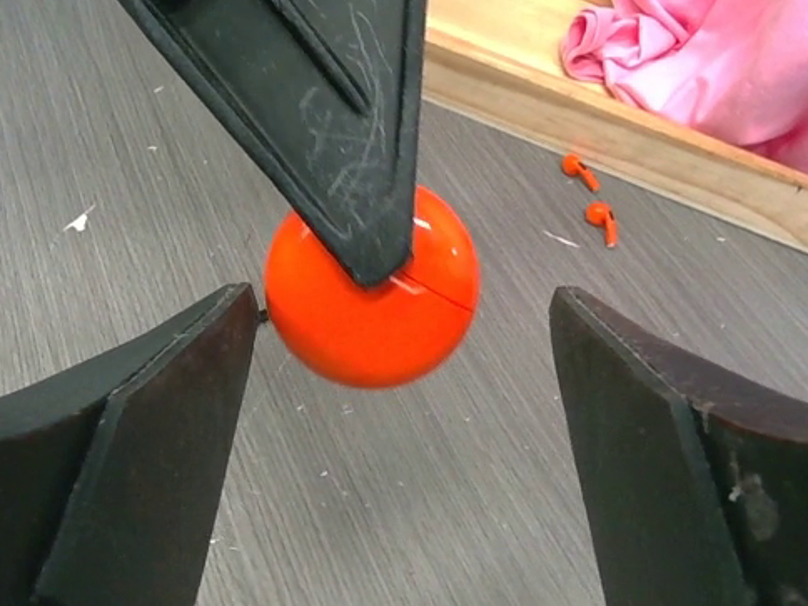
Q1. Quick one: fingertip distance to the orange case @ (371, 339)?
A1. ~12 millimetres

